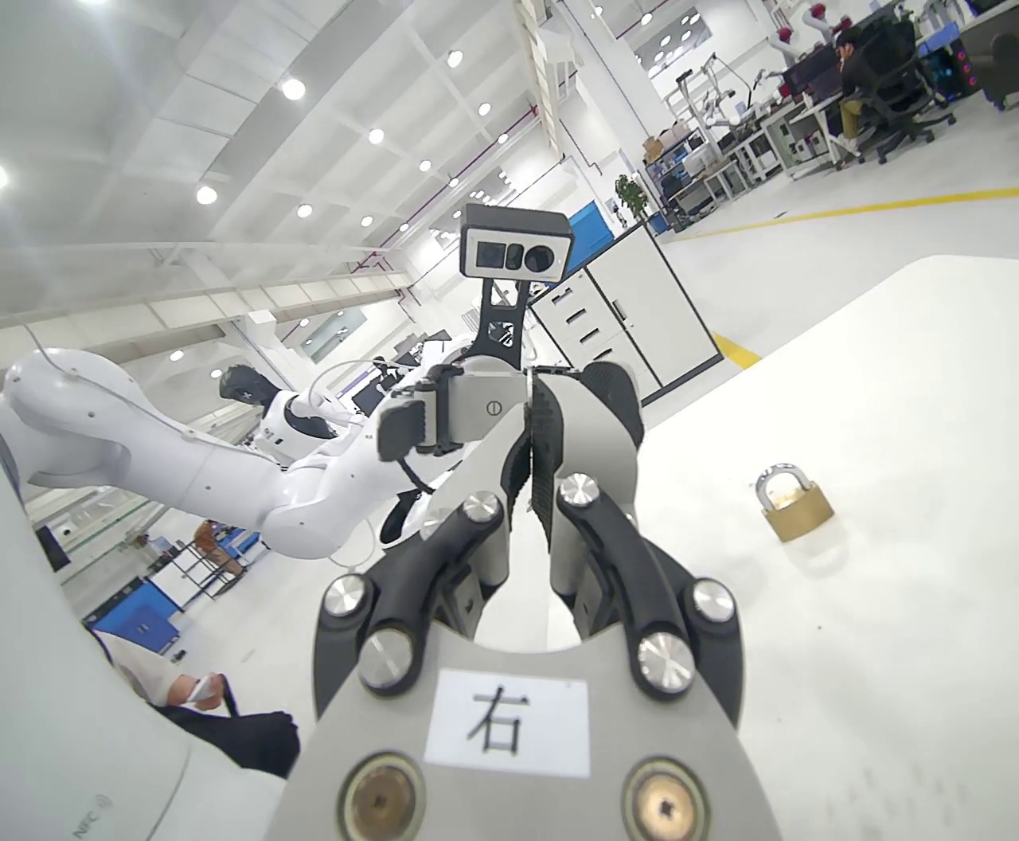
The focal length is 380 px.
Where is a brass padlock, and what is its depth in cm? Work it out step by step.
Location: (798, 512)
Endpoints: (764, 515), (815, 483)
Size in pixels = sqrt((815 - 764)^2 + (515 - 483)^2) = 60 px
Actual size: about 4.3 cm
Depth = focal length * actual size / size in pixels = 380 * 4.3 / 60 = 27.2 cm
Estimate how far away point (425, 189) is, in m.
6.09
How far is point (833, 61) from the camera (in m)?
3.48
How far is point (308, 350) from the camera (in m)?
6.05
